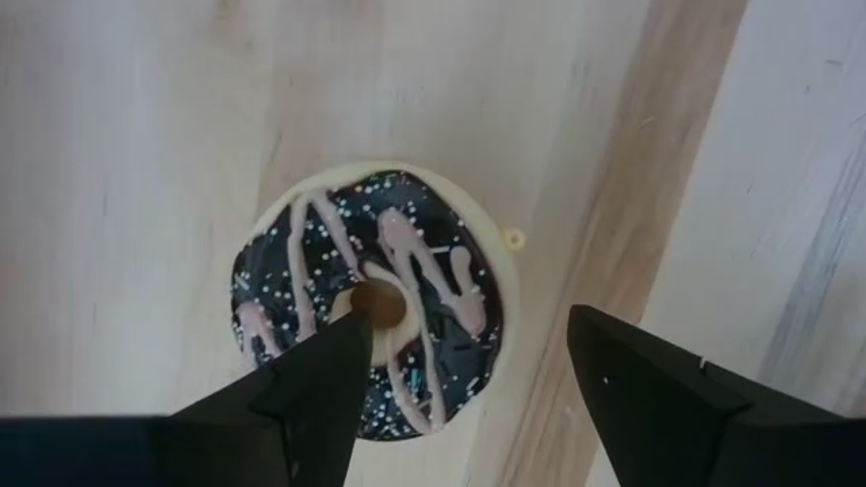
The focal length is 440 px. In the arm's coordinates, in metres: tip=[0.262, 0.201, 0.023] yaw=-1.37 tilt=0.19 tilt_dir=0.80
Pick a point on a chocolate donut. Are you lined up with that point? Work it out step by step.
Chocolate donut: at (441, 309)
Going straight down, the gripper lands at: (476, 320)
Error right in the picture ≈ -0.010 m
Error up in the picture ≈ 0.003 m
Picture right, in the arm's axes = (cos(yaw), sin(yaw)) = (cos(-1.37), sin(-1.37)) = (0.199, -0.980)
Picture up, in the arm's axes = (-sin(yaw), cos(yaw)) = (0.980, 0.199)
Move = error right · picture right + error up · picture up = -0.010 · (0.199, -0.980) + 0.003 · (0.980, 0.199) = (0.001, 0.010) m
New position = tip + move = (0.262, 0.201) + (0.001, 0.010) = (0.263, 0.211) m
Length of the move = √(0.001² + 0.010²) = 0.010 m
Lined up (within 0.02 m)? 0.010 < 0.02, so yes
